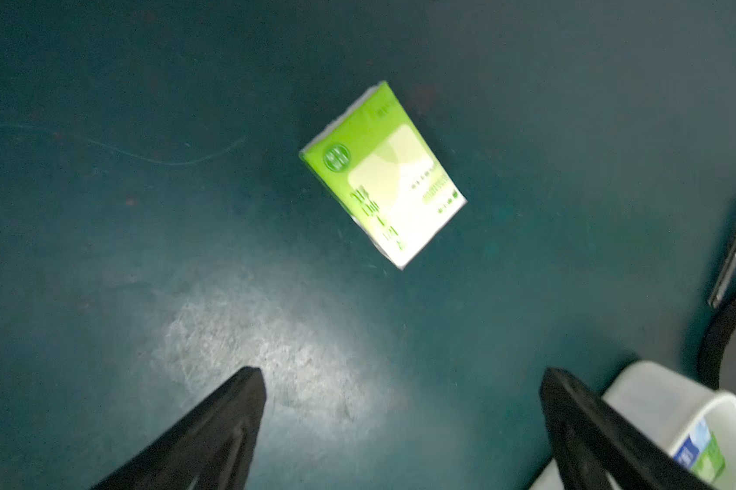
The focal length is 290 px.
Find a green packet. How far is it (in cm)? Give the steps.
Position in the image: (371, 159)
Opposite edges: (340, 116), (438, 231)
Apparent size = sqrt((438 - 340)^2 + (231 - 116)^2) = 151 px
True size ≈ 7.2 cm
Depth = focal length * true size / apparent size = 290 * 7.2 / 151 = 13.8 cm
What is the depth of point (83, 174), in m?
0.12
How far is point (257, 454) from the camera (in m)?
0.17
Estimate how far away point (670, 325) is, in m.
0.29
